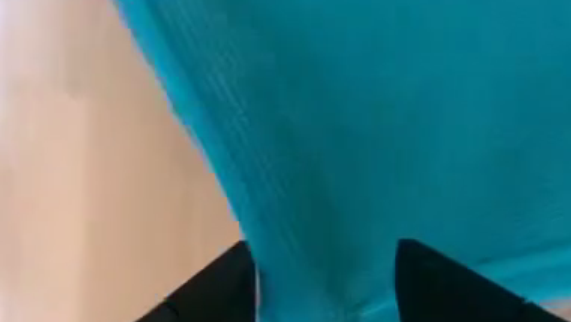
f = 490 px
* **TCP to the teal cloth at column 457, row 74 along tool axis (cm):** 3.1
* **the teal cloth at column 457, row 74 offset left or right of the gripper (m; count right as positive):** 0.036
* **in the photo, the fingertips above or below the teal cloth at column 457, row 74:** below
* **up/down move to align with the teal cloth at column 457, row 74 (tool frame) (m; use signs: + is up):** 0.039
